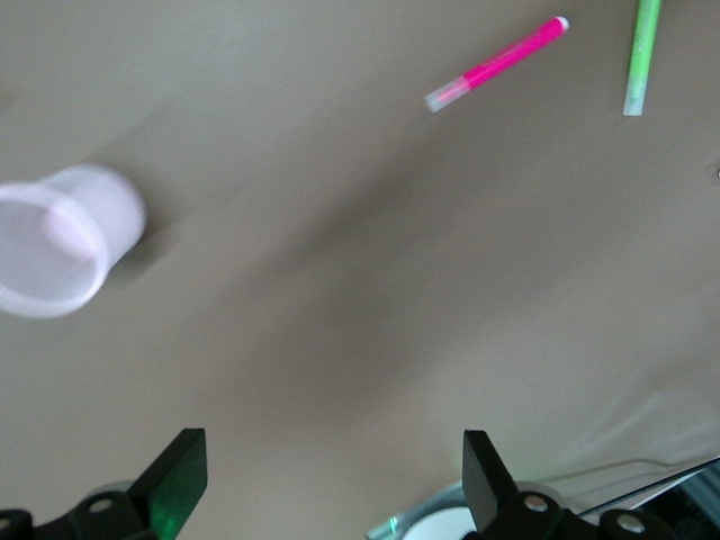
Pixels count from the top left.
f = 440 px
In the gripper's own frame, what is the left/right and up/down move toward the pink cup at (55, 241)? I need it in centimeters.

left: 25 cm, up: 7 cm

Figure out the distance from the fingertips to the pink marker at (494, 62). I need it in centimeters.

approximately 34 cm

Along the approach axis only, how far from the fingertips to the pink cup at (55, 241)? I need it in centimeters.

approximately 21 cm

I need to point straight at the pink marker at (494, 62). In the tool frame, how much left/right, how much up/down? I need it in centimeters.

right: 12 cm, up: 23 cm

